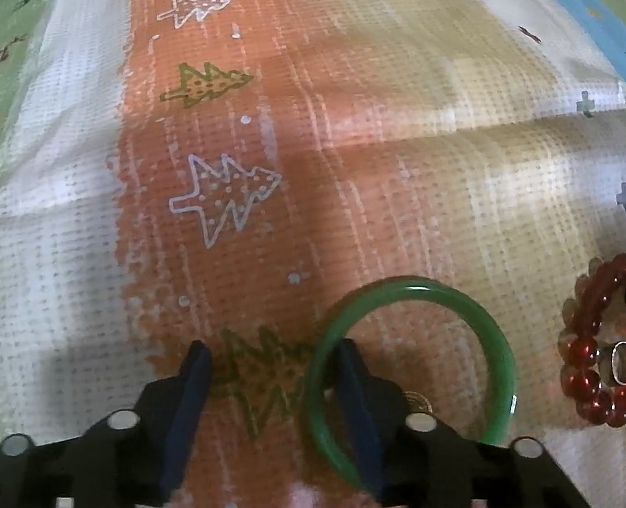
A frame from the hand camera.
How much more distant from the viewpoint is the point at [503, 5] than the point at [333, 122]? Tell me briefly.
1.6 inches behind.
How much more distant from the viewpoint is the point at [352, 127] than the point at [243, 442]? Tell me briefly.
1.6 inches behind.
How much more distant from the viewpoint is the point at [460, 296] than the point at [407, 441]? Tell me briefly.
2.0 inches behind.
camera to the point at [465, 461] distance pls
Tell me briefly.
Looks like 2.5 inches.
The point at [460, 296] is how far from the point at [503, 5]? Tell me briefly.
About 8.1 inches apart.
